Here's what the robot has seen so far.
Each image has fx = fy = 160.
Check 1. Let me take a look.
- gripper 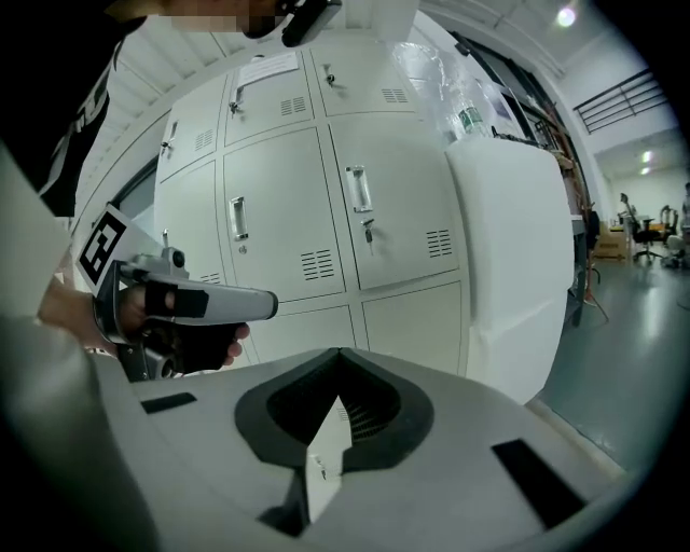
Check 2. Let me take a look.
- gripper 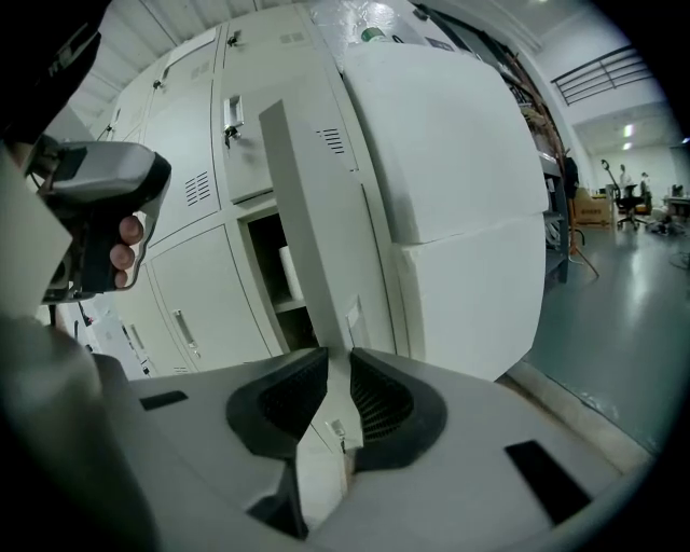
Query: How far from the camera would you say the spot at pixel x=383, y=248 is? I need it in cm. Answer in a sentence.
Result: Relative to the camera, the spot at pixel x=383, y=248 sits at a depth of 32.0 cm.
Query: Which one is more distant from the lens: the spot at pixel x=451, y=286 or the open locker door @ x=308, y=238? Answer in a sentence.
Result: Between the spot at pixel x=451, y=286 and the open locker door @ x=308, y=238, the one lying at greater depth is the spot at pixel x=451, y=286.
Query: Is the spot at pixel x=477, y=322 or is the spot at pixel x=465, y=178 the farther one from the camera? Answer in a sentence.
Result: As for the spot at pixel x=477, y=322 and the spot at pixel x=465, y=178, the farther away is the spot at pixel x=477, y=322.
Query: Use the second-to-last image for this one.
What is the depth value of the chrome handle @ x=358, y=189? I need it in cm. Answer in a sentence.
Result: The range from the camera to the chrome handle @ x=358, y=189 is 33.7 cm.
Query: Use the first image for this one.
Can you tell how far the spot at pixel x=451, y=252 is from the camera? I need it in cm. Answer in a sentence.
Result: The distance from the camera to the spot at pixel x=451, y=252 is 35.7 cm.
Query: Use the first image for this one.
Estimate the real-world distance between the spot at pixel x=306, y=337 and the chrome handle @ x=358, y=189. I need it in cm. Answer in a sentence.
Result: In the real scene, the spot at pixel x=306, y=337 and the chrome handle @ x=358, y=189 are separated by 36.2 cm, point to point.
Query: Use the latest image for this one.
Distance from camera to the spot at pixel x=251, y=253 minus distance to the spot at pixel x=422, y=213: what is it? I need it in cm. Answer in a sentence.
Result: The range offset of the spot at pixel x=251, y=253 beyond the spot at pixel x=422, y=213 is 4.9 cm.
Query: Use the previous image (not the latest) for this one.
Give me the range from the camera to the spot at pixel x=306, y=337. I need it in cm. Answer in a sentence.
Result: From the lens, the spot at pixel x=306, y=337 is about 36.7 cm away.
